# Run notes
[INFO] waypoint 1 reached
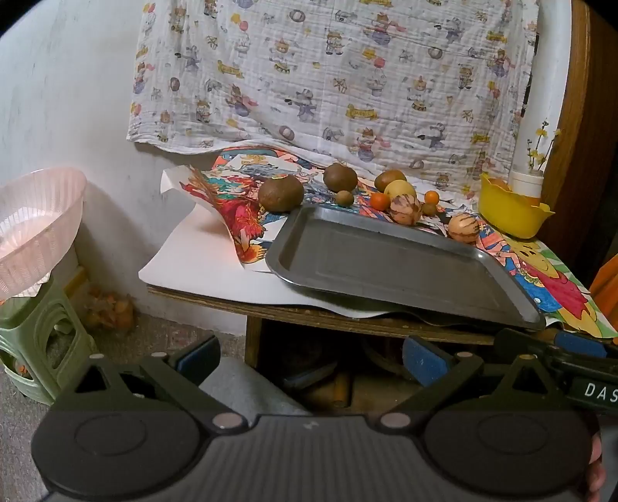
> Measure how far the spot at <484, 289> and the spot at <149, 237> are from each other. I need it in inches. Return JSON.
{"result_in": 33.6}
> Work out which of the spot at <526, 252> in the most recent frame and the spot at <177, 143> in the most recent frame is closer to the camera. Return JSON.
{"result": "spot at <526, 252> in the most recent frame"}
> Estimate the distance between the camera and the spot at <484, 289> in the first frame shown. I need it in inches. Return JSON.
{"result_in": 12.1}
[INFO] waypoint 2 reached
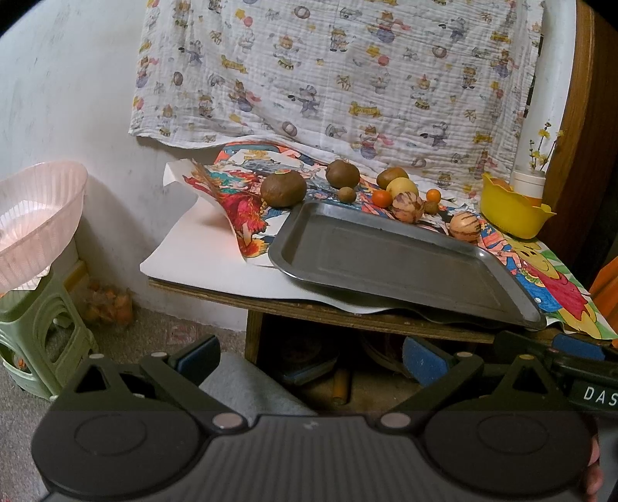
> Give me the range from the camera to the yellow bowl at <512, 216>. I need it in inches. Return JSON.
{"result_in": 20.2}
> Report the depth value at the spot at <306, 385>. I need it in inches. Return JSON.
{"result_in": 19.4}
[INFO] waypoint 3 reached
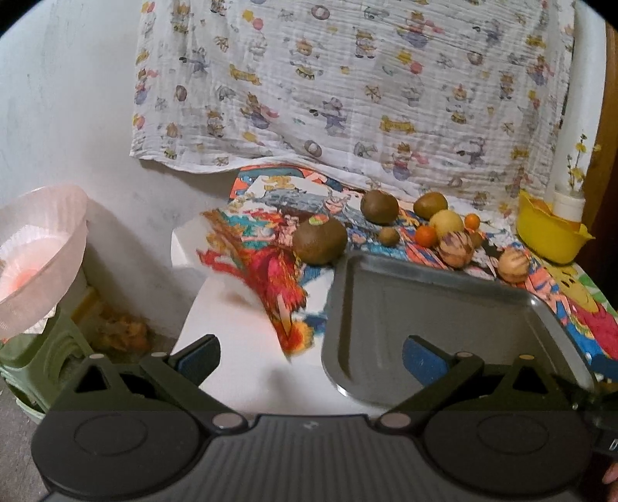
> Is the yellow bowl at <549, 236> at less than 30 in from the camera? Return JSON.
{"result": true}
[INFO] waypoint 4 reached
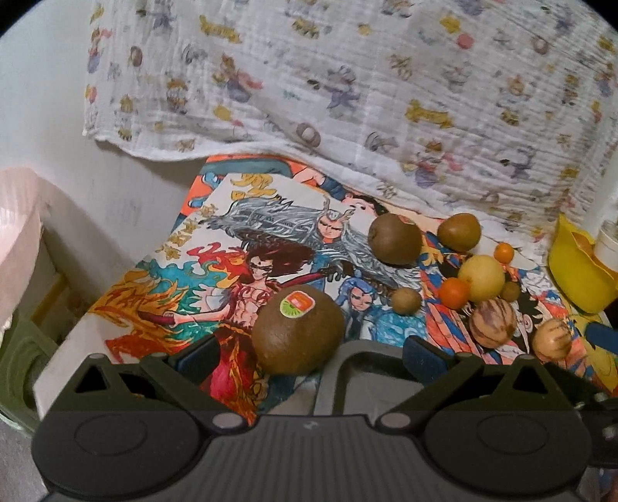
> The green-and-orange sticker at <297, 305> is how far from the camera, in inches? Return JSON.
{"result_in": 7.0}
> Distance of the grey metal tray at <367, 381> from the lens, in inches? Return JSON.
{"result_in": 7.8}
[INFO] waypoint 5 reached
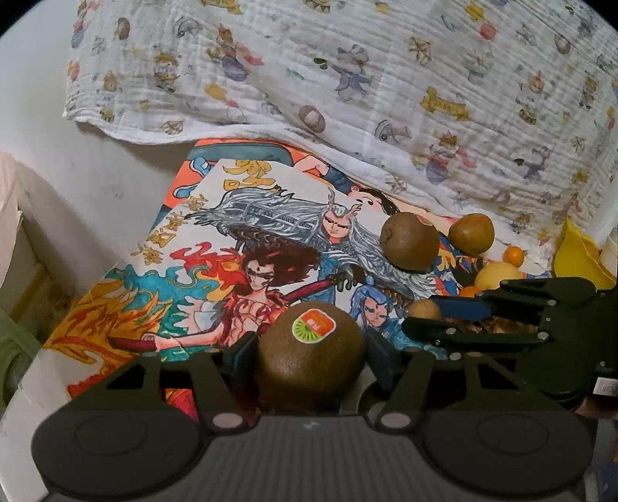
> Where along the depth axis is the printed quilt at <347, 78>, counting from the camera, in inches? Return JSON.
{"result_in": 11.0}
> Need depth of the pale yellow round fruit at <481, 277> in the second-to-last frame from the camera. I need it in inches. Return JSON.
{"result_in": 10.6}
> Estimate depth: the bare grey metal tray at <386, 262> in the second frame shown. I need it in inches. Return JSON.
{"result_in": 12.2}
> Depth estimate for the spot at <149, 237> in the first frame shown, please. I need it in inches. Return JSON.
{"result_in": 30.3}
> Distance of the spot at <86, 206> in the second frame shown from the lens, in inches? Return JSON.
{"result_in": 28.1}
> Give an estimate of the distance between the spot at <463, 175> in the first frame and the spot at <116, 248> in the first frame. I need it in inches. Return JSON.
{"result_in": 41.9}
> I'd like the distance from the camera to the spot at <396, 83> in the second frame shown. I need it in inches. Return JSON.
{"result_in": 20.3}
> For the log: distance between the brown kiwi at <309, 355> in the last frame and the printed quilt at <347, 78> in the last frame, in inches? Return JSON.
{"result_in": 12.1}
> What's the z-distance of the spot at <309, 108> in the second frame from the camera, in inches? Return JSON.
{"result_in": 21.9}
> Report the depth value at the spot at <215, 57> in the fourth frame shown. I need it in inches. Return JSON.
{"result_in": 11.9}
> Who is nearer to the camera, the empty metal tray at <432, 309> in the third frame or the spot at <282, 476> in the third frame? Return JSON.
{"result": "spot at <282, 476> in the third frame"}
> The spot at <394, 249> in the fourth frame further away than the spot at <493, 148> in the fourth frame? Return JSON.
{"result": false}
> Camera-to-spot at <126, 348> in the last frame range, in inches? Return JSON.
{"result_in": 4.8}
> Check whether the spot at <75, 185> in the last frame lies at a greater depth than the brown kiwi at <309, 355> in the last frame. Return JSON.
{"result": true}
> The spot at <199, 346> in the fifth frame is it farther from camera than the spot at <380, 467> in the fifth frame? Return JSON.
{"result": true}
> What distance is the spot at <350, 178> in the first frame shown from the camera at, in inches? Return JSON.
{"result_in": 19.3}
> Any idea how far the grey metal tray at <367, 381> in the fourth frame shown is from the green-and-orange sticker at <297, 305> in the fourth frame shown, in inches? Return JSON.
{"result_in": 3.2}
